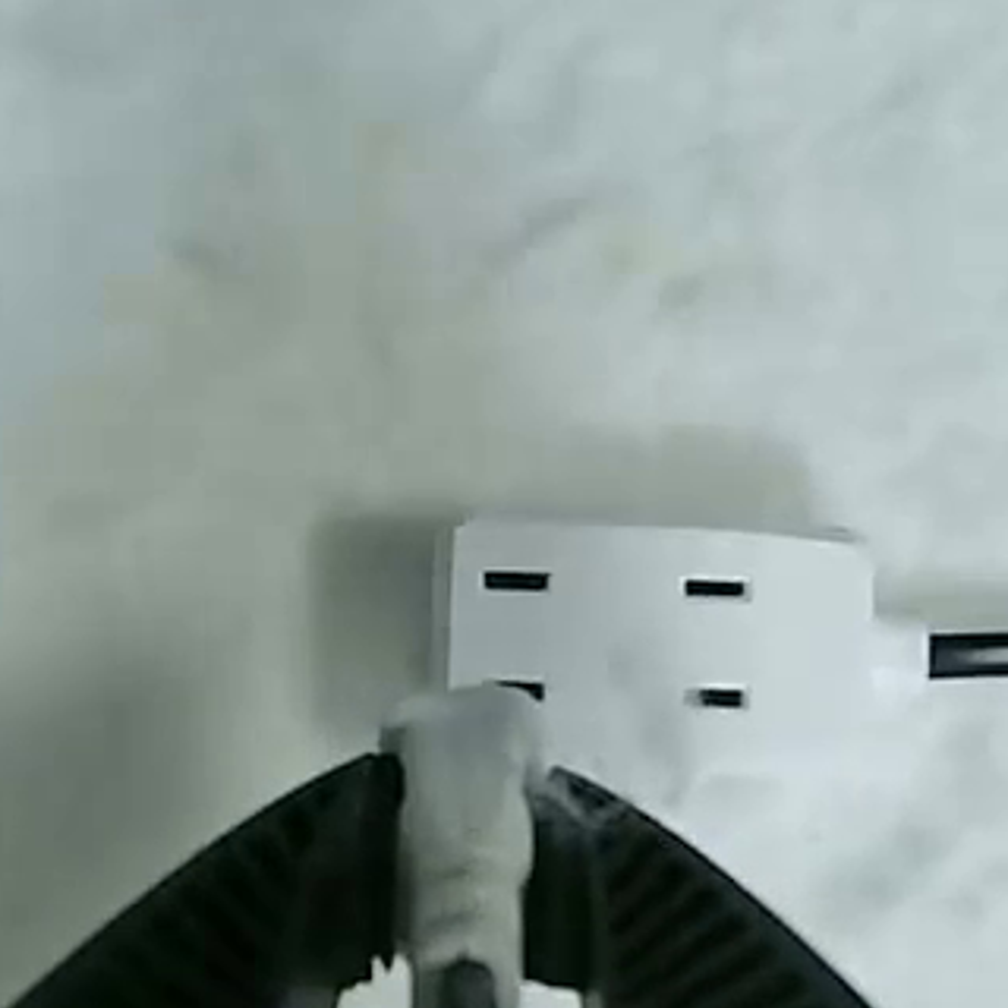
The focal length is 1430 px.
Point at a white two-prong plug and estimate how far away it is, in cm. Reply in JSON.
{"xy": [464, 789], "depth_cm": 12.8}
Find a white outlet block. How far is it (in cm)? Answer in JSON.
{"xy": [656, 628], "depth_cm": 16.8}
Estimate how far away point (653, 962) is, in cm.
10.7
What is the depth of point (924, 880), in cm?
17.5
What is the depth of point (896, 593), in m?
0.178
